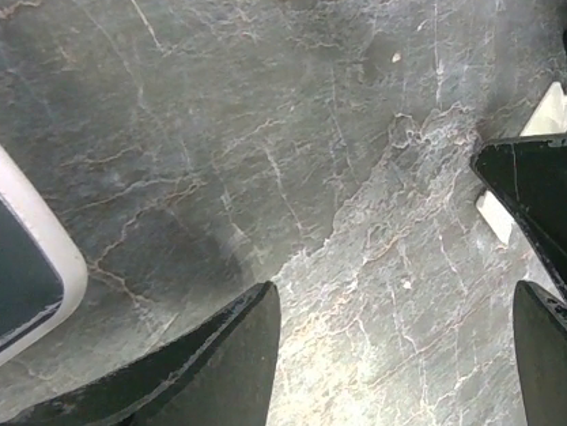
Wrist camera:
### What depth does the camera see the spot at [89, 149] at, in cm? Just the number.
12.5

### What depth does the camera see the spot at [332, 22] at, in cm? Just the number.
14.8

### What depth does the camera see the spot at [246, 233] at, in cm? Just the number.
15.2

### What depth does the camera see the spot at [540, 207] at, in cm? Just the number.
17.2

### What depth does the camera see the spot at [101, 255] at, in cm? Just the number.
13.3

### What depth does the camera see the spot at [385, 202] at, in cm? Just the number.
17.8

